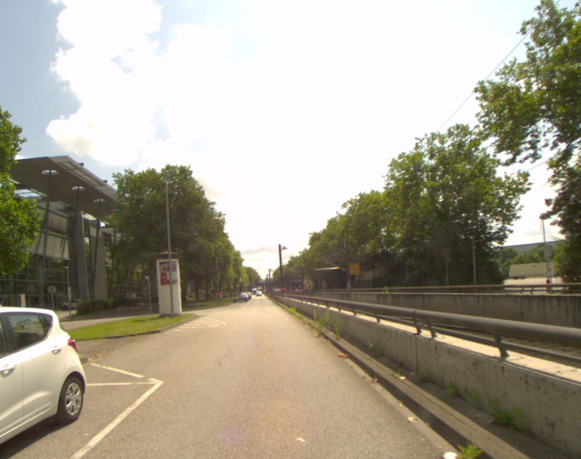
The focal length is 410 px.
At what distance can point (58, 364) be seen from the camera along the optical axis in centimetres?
458

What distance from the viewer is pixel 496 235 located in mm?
42855

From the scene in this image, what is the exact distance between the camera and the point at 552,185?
30.0 metres

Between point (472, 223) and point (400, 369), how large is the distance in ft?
126

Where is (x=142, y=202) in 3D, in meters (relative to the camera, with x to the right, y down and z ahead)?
(-17.81, -3.01, 49.41)

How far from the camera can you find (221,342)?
1307 cm

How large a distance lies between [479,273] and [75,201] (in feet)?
187

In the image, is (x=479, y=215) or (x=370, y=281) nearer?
(x=479, y=215)

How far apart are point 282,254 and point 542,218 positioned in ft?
85.5

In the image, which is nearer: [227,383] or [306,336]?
[227,383]

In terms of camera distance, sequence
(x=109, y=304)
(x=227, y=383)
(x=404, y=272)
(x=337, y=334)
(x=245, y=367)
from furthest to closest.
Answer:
1. (x=404, y=272)
2. (x=109, y=304)
3. (x=337, y=334)
4. (x=245, y=367)
5. (x=227, y=383)

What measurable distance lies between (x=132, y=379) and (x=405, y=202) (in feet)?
171

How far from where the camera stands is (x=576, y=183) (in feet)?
87.9

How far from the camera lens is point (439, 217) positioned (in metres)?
44.8

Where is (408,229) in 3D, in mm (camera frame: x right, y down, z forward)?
(15951, 338, 59058)

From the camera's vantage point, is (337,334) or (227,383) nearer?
(227,383)

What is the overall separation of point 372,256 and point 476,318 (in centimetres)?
5638

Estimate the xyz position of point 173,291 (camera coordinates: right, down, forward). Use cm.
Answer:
(-688, 363, 2340)

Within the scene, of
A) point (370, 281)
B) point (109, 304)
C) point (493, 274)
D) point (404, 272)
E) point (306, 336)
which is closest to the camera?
point (306, 336)

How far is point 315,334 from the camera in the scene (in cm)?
1425

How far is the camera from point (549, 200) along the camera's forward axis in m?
30.3

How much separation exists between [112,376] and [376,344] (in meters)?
5.46

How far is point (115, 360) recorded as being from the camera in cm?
1012
